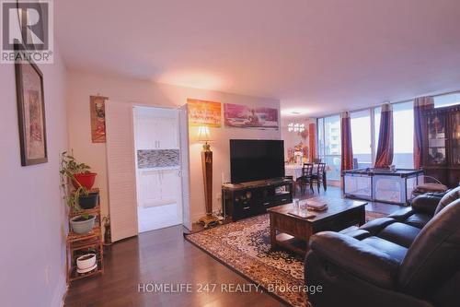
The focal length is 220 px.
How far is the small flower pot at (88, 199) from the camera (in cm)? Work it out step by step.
Edges: (78, 200), (99, 200)
Physical span ≈ 23.3 cm
Apparent span = 99 − 78 = 21 px
Depth = focal length × physical span / apparent span = 220 × 23.3 / 21 = 244.1 cm
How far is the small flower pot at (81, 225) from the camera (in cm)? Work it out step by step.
Edges: (70, 224), (95, 224)
Physical span ≈ 26.2 cm
Apparent span = 95 − 70 = 25 px
Depth = focal length × physical span / apparent span = 220 × 26.2 / 25 = 230.6 cm
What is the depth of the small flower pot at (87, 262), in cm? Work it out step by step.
Edges: (76, 261), (96, 261)
Physical span ≈ 21.1 cm
Apparent span = 96 − 76 = 20 px
Depth = focal length × physical span / apparent span = 220 × 21.1 / 20 = 232.1 cm
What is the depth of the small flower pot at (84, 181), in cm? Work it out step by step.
Edges: (72, 179), (95, 179)
Physical span ≈ 27.3 cm
Apparent span = 95 − 72 = 23 px
Depth = focal length × physical span / apparent span = 220 × 27.3 / 23 = 261.1 cm
